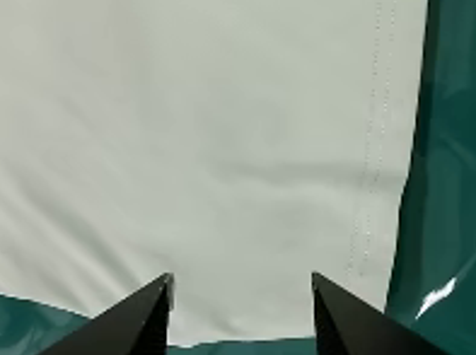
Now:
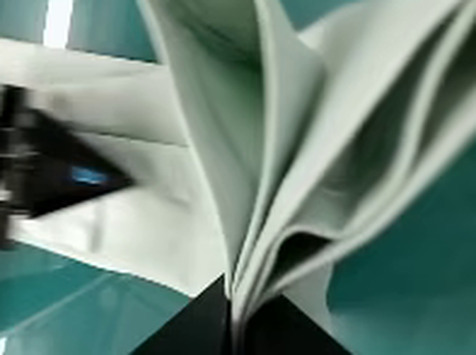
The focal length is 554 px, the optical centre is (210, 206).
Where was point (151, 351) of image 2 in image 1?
on the gripper
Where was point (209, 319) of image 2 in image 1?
on the gripper
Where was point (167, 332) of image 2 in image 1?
on the gripper
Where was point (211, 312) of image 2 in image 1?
on the gripper
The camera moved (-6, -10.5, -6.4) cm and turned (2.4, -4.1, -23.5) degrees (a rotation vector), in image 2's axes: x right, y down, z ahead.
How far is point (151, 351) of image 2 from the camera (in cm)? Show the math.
In image 1: it moves with the camera, so can't triangulate
Depth ≈ 11.6 cm
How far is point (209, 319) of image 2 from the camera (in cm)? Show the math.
In image 1: it moves with the camera, so can't triangulate
Depth ≈ 13.1 cm
